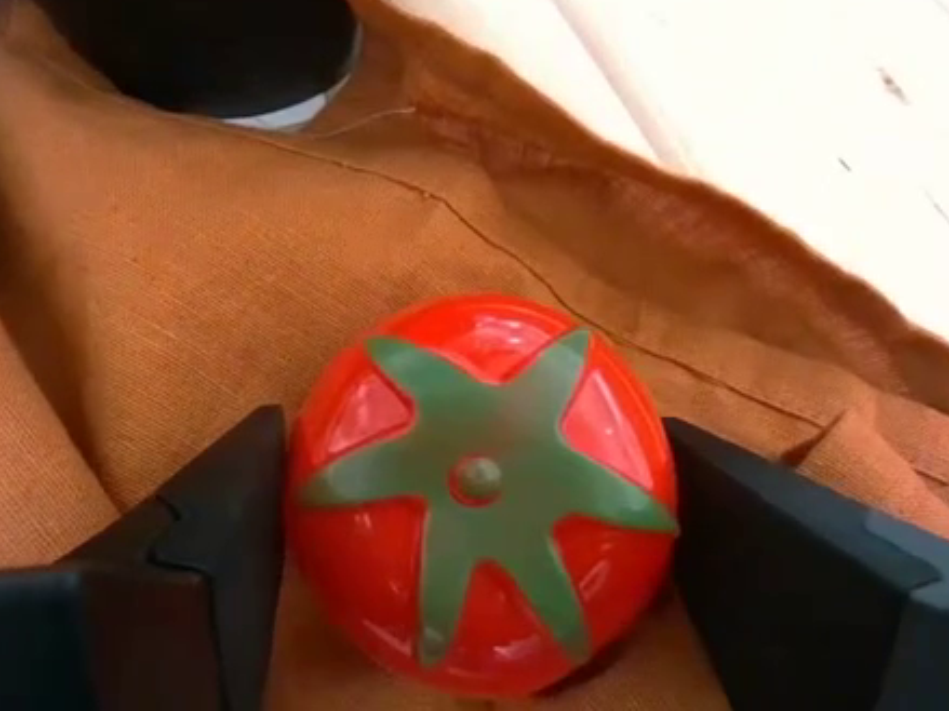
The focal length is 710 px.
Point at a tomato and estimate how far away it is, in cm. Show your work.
Pixel: (480, 493)
Opposite edges: (366, 335), (593, 653)
Apparent size = √((593 - 366)² + (653 - 335)²) = 391 px
Physical size ≈ 4.8 cm
Depth = focal length × physical size / apparent size = 710 × 4.8 / 391 = 8.7 cm
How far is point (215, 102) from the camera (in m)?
0.153
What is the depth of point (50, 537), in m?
0.094
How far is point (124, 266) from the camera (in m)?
0.115
